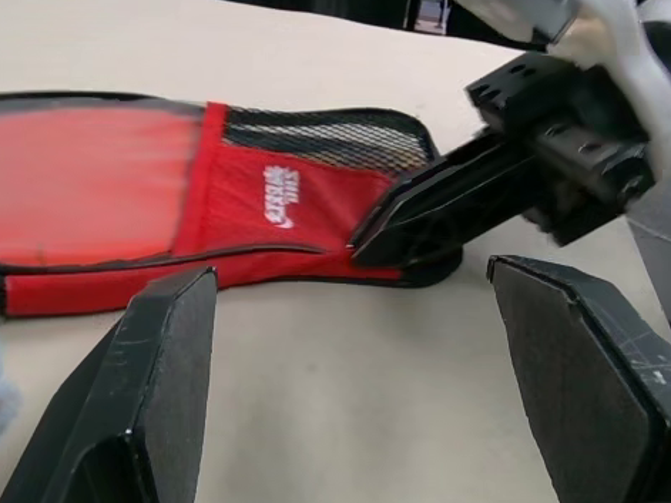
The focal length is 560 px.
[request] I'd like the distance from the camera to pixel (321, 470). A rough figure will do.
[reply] 155 mm
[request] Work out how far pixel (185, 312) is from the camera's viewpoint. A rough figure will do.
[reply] 82 mm
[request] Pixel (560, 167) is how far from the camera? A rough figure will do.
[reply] 184 mm
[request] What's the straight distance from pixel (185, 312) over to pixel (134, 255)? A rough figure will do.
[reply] 126 mm
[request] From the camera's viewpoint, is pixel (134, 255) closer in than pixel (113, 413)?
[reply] no
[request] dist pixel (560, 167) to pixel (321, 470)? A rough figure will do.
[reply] 119 mm
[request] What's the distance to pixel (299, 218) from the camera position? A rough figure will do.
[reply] 228 mm
